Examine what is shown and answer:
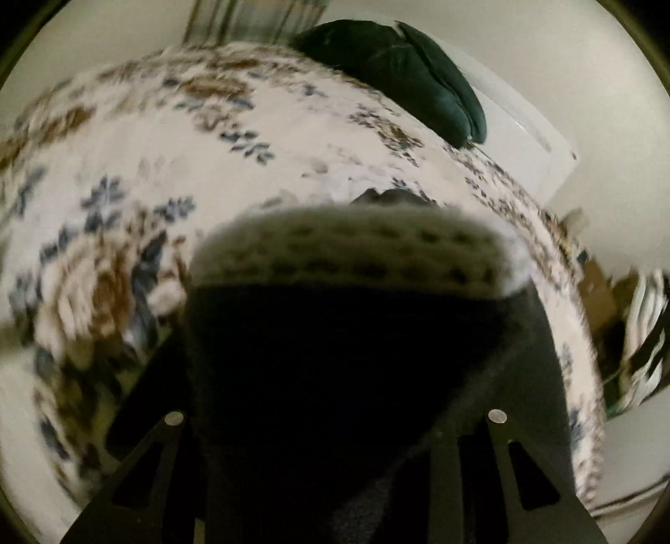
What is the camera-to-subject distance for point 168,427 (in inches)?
2.56

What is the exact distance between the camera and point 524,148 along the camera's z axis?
98.6cm

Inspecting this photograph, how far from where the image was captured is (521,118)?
898mm

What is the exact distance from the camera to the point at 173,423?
0.067 m

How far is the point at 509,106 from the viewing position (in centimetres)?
88.7

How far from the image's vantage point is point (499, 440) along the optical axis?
0.059 m
